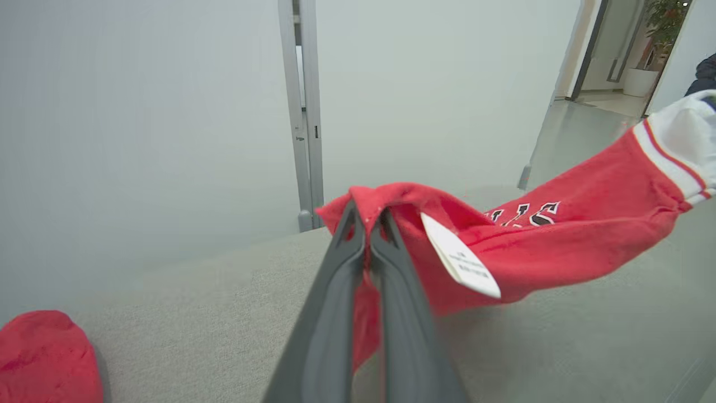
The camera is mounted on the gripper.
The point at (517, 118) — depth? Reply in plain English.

The depth is 105.3 cm.

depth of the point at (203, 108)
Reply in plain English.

That's 61.6 cm.

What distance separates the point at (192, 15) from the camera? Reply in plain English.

I'd say 53.2 cm.

